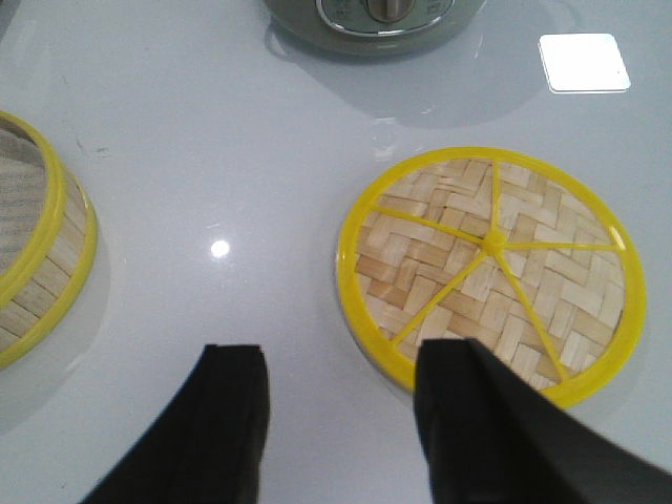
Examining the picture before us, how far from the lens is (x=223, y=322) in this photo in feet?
1.27

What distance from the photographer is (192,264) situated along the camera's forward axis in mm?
415

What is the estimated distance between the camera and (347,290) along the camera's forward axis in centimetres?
37.8

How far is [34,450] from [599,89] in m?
0.55

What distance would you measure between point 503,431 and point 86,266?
15.40 inches

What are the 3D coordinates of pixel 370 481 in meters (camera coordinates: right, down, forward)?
(0.024, 0.154, 0.332)

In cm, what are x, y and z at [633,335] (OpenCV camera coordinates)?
(20.4, 6.5, 35.4)

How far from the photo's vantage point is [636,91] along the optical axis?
490 mm

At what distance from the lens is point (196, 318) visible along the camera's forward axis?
39.1 cm

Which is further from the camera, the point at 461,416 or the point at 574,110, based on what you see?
the point at 574,110

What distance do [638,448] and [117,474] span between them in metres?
0.36

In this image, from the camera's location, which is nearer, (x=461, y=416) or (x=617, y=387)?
(x=461, y=416)

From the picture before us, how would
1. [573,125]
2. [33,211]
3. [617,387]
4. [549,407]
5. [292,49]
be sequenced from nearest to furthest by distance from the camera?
1. [549,407]
2. [617,387]
3. [33,211]
4. [573,125]
5. [292,49]

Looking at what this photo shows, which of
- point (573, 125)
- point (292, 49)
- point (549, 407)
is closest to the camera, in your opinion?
point (549, 407)

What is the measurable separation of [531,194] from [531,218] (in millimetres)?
27

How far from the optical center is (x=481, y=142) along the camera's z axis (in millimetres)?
468

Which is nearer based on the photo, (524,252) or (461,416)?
(461,416)

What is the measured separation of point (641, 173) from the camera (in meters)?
0.44

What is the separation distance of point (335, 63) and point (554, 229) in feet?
0.90

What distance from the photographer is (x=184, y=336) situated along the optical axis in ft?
1.26

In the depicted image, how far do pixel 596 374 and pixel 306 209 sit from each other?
9.68 inches

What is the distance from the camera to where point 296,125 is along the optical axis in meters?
0.48

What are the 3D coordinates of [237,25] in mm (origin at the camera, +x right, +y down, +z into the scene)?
(-102, -229, 557)
